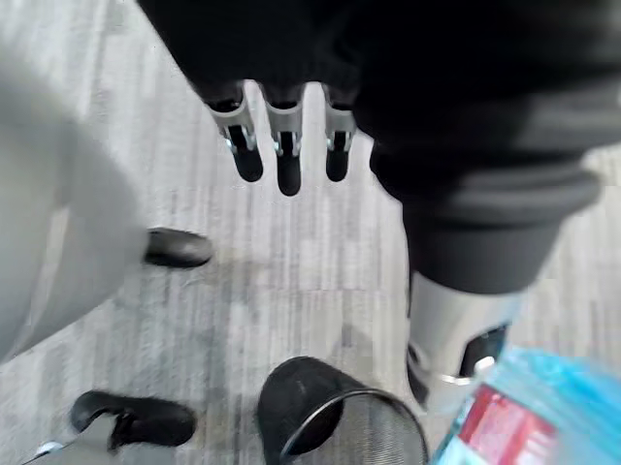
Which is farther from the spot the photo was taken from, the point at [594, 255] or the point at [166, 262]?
point at [594, 255]
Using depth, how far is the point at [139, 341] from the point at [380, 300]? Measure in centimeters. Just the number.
49.3
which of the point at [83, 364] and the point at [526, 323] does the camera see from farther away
point at [526, 323]
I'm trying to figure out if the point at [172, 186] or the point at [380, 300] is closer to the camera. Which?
point at [172, 186]
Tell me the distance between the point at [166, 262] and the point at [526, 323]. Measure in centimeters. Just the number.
96.2
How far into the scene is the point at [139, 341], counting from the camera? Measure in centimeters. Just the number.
51.6
